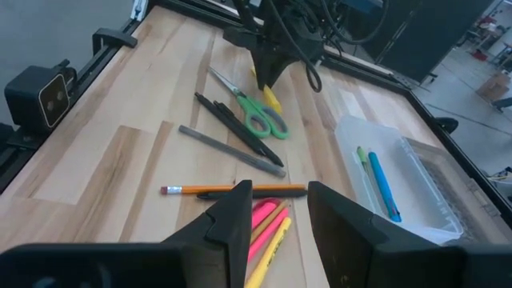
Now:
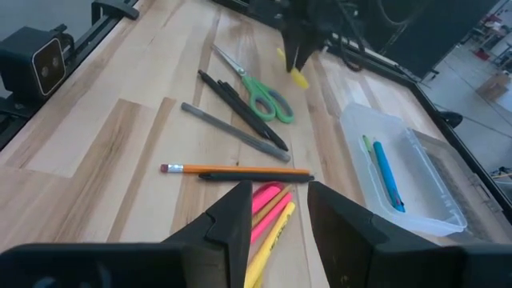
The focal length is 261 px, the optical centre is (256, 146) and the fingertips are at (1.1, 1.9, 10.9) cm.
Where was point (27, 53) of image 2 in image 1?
[34, 90]
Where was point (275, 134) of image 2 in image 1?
[270, 151]
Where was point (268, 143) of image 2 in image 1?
[264, 160]
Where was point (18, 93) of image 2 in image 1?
[25, 126]
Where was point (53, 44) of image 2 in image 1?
[57, 80]
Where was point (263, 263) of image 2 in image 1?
[261, 278]
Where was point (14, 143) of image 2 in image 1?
[22, 174]
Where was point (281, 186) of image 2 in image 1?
[277, 201]
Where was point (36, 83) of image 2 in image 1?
[42, 117]
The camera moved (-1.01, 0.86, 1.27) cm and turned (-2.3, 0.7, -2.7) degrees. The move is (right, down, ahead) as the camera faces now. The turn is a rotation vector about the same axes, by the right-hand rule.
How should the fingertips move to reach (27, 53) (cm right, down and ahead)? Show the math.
Match in image 1: (34, 90)
Lens distortion: small
With the camera's turn undone = (34, 90) rotated by (2.3, -0.7, 2.7) degrees = (29, 68)
Disparity in y = 68 − 53 = 15 px
Pixels from centre = 68 − 146 = -78 px
Depth = (focal length × move down − pixels from centre × move ahead) ÷ disparity = (261 × 0.86 − (-78) × 1.27) ÷ 15 = (224.46 − (-99.06)) ÷ 15 = 323.52 ÷ 15 = 21.6 cm
Right of the camera ≈ -19.2 cm
Down from the camera ≈ -7.8 cm
Offset = (right, down, depth) − fingertips = (-19.2, -7.8, 21.6) − (1.1, 1.9, 10.9) = (-20.3, -9.7, 10.7) cm
Between the fingers? no
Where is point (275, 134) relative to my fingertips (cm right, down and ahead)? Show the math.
Match in image 1: (270, 151)
Lens distortion: small
With the camera's turn undone = (270, 151) rotated by (2.3, -0.7, 2.7) degrees = (267, 141)
Disparity in x = 267 − 275 = -8 px, too small to triangulate
Depth by eye ≈ 34.4 cm
Right of the camera = (x − centre x) × depth ÷ focal length = (275 − 256) × 34.4 ÷ 261 = 2.5 cm
Down from the camera = (y − centre y) × depth ÷ focal length = (134 − 146) × 34.4 ÷ 261 = -1.6 cm
Offset = (right, down, depth) − fingertips = (2.5, -1.6, 34.4) − (1.1, 1.9, 10.9) = (1.4, -3.5, 23.5) cm
Between the fingers? no
